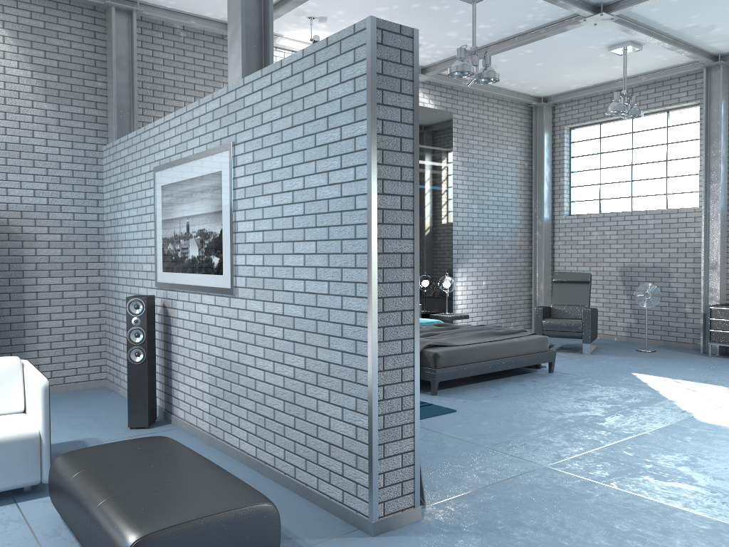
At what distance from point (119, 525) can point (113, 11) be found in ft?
18.0

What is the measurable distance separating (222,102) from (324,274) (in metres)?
1.67

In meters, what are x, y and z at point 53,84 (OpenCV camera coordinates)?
(-3.09, -1.87, 6.26)

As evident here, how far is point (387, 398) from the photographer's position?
10.2 feet

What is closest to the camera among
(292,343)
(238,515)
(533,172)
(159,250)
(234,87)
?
(238,515)

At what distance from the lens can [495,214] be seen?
1031cm

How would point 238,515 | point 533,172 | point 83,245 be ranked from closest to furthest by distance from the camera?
point 238,515, point 83,245, point 533,172

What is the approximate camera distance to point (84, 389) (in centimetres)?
649

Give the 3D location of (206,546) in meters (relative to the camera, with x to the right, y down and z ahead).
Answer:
(-0.63, 1.08, 2.50)

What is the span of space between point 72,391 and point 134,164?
2.43 m

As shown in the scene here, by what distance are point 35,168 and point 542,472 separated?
538 cm

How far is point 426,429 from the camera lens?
4.93 meters

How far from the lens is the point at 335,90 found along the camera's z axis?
324 cm

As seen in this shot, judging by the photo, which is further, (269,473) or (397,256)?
(269,473)

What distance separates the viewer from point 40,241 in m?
6.22

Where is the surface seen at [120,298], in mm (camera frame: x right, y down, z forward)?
(-2388, 241, 6183)

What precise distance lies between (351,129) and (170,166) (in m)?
2.39

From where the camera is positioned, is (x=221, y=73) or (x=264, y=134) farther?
(x=221, y=73)

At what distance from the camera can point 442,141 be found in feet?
30.7

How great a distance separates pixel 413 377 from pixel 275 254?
1.15 meters

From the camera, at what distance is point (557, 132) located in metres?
10.7

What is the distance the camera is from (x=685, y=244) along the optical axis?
356 inches
